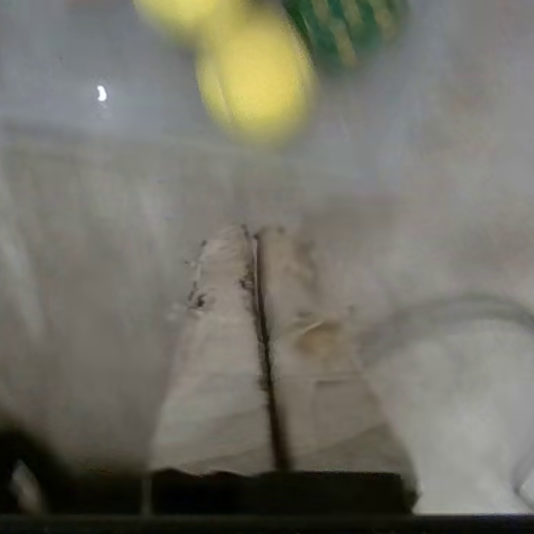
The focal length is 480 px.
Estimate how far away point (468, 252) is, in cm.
35.9
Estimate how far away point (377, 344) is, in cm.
40.7
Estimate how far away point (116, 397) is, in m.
0.46
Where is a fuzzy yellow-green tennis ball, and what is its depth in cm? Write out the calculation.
Position in the image: (257, 77)
Endpoints: (213, 118), (306, 49)
Apparent span = √((306 - 213)² + (118 - 49)²) = 116 px
True span ≈ 6.2 cm
Distance from the camera = focal length × true span / apparent span = 480 × 6.2 / 116 = 25.7 cm
